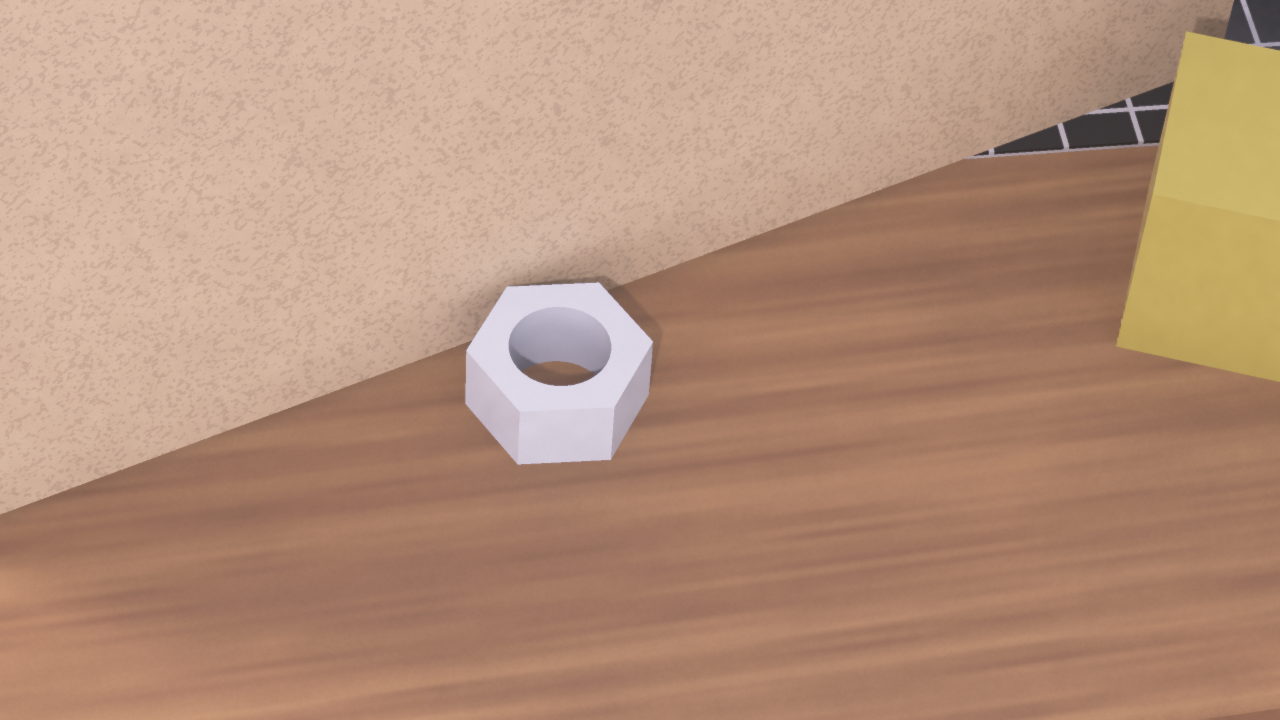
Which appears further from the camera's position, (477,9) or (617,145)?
(617,145)

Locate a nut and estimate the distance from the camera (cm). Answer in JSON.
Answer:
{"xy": [563, 336], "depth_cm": 70.4}

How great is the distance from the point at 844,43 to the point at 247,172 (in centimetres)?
13.1

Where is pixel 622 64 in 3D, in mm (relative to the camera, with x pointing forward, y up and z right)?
(670, 57, -3)

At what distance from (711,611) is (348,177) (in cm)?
10.9

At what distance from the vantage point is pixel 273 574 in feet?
2.21

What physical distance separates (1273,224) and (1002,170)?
0.272ft

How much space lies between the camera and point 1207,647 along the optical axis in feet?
2.21

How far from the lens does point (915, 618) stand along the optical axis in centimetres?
67.4

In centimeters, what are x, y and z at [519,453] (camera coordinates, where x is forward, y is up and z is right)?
(69.0, -1.8, -2.4)

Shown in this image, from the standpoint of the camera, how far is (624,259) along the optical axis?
2.348 ft

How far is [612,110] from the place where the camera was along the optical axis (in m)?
0.68

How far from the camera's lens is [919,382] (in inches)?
28.01

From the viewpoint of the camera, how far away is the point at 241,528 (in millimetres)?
679

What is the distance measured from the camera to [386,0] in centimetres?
62.4

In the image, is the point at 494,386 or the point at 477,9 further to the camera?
the point at 494,386

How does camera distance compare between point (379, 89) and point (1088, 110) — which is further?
point (1088, 110)

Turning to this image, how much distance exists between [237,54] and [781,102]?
0.13 m
